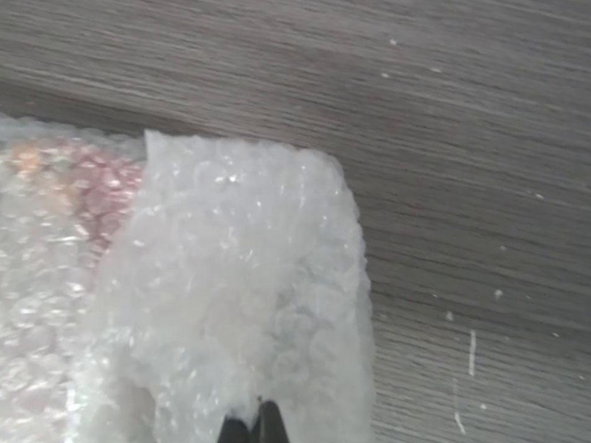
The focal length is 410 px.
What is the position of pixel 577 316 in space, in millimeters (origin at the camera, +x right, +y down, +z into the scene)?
(109, 34, 174)

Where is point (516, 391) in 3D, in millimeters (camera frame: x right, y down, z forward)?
(85, 61, 174)

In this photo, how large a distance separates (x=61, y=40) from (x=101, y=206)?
0.085 m

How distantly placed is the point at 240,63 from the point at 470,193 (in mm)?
109

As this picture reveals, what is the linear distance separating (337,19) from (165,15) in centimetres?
7.7

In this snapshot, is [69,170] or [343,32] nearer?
[69,170]

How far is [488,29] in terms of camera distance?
174mm

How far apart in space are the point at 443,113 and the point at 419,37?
3.2cm

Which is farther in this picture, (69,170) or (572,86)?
(572,86)

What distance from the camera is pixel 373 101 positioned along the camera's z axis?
17.4 centimetres

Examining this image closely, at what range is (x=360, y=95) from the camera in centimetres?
17.4

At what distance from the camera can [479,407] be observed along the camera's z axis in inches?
6.87

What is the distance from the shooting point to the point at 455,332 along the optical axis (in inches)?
6.87

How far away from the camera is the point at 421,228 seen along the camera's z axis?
174 mm

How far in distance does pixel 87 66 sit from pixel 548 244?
8.13 inches

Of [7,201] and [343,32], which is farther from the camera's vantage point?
[343,32]

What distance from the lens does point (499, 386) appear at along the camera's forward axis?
0.174 meters

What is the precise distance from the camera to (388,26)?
0.572 feet

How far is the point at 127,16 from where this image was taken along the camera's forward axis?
0.574ft

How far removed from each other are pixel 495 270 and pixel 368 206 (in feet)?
0.181

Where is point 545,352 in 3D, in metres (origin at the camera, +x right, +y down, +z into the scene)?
(0.096, 0.047, 0.174)
